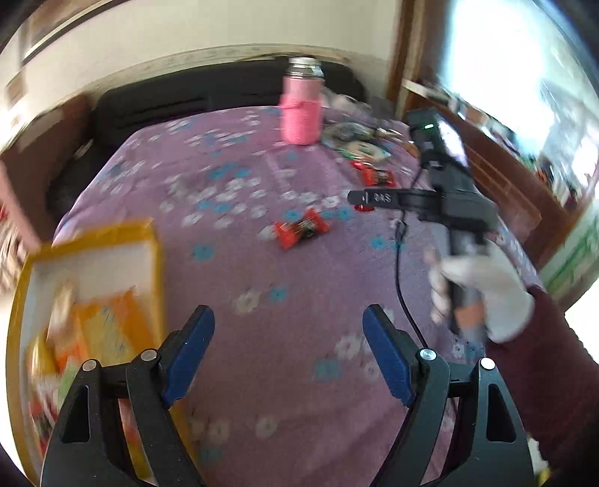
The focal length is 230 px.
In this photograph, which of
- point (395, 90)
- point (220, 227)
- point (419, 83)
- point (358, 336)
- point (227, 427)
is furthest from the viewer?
point (395, 90)

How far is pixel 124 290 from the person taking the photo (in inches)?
6.73

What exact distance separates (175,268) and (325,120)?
43.9 centimetres

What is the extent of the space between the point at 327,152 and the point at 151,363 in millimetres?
381

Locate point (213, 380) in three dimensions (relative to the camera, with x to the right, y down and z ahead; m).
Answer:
(-0.054, 0.098, 0.140)

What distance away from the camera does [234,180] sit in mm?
294

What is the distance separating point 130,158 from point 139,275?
297mm

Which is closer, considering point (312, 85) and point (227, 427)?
point (227, 427)

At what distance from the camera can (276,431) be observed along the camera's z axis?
11.8 cm

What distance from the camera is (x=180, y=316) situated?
0.558ft

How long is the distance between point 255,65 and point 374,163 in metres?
1.08

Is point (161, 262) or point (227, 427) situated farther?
point (161, 262)

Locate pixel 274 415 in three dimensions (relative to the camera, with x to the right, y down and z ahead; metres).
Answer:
(-0.010, 0.117, 0.127)

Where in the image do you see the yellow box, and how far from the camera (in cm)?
(152, 240), 18.3 cm

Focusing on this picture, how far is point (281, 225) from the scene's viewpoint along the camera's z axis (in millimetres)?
236

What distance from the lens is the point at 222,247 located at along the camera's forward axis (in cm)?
22.2

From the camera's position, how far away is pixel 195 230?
0.770 ft

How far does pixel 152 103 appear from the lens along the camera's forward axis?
0.90 metres
